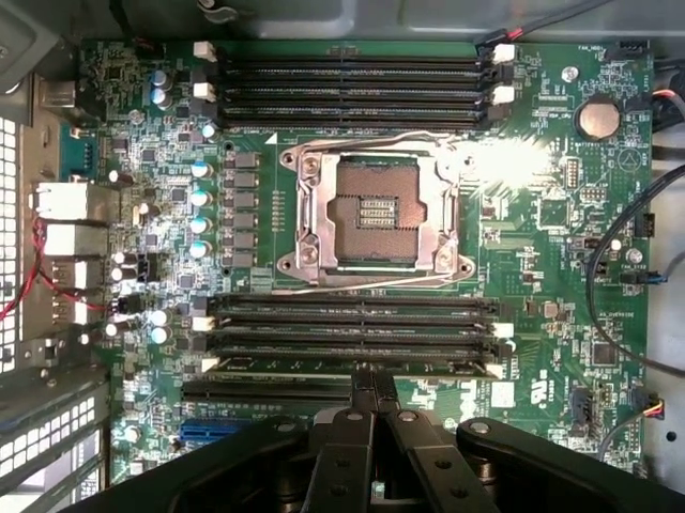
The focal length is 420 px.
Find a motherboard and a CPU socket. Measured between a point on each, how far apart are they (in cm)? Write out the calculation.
Motherboard: at (340, 205), depth ≈ 21.8 cm
CPU socket: at (377, 198), depth ≈ 21.8 cm
Difference across the image ≈ 1.9 cm
Depth difference = 21.8 - 21.8 = 0.0 cm
Total distance = sqrt(difference across the image^2 + depth difference^2) = sqrt(1.9^2 + 0.0^2) = 1.9 cm
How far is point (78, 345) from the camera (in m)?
0.220
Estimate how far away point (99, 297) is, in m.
0.220
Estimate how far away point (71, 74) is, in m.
0.217
